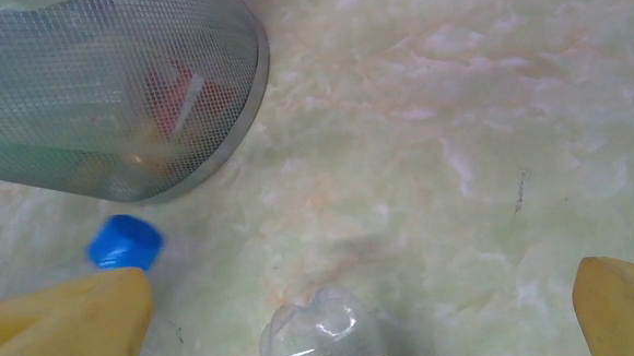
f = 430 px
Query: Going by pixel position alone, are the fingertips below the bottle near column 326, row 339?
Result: No.
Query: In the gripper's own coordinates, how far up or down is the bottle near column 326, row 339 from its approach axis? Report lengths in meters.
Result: 0.132 m down.
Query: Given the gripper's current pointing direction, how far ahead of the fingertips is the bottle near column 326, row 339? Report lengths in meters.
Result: 0.089 m.
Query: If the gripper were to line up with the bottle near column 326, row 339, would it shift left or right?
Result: Left.
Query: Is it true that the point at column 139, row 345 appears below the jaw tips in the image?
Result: Yes.
